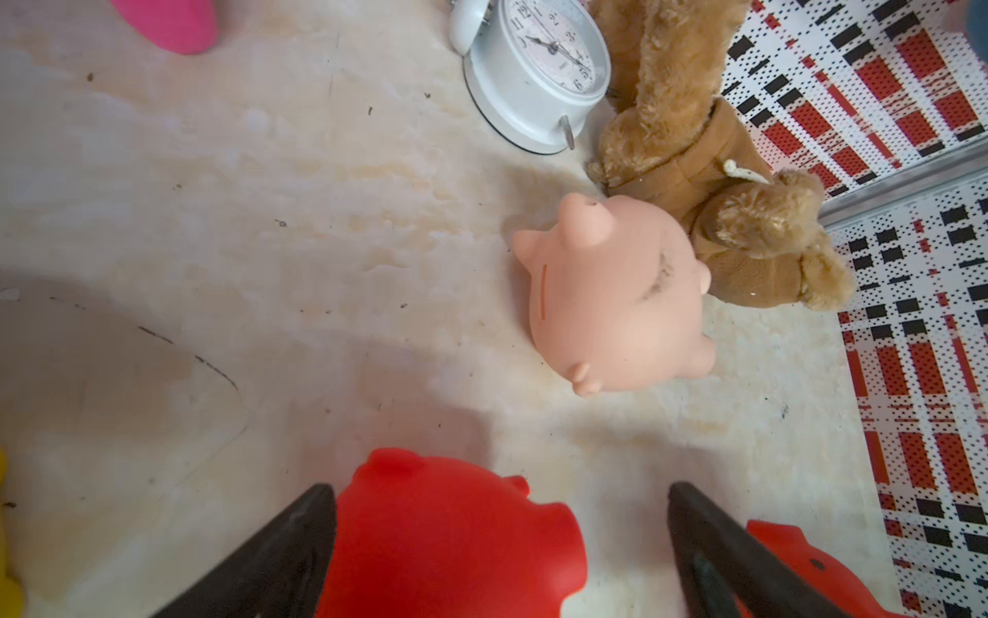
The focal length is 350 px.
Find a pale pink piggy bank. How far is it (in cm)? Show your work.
Location: (619, 275)
Edges: (600, 202), (635, 389)
Size in the image = sqrt((635 - 600)**2 + (389 - 202)**2) = 190 px
Actual size ~ 9.8 cm
Distance from the camera = focal length * actual size / size in the image = 350 * 9.8 / 190 = 18.1 cm
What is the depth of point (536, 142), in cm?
28.5
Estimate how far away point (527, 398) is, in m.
0.239
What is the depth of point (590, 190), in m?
0.324
